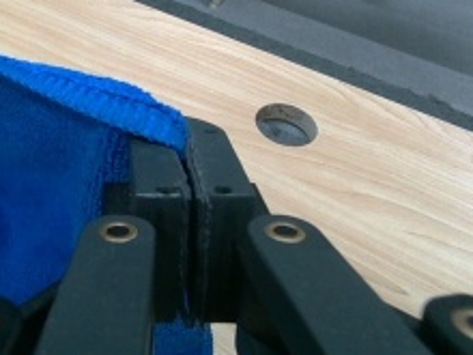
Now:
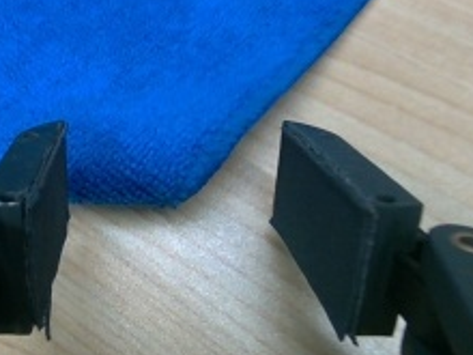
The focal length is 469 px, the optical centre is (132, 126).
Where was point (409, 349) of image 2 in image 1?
on the gripper
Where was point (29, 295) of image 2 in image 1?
on the gripper
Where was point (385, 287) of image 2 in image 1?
on the gripper
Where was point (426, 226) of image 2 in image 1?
on the gripper
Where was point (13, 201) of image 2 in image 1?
on the gripper
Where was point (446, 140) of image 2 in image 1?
out of view
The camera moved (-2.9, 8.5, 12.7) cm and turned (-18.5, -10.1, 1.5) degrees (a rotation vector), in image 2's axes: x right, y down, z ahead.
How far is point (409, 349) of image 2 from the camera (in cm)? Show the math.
Match in image 1: it moves with the camera, so can't triangulate
Estimated depth ~ 6.6 cm
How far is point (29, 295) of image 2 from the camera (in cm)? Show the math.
Match in image 1: it moves with the camera, so can't triangulate
Estimated depth ~ 7.0 cm
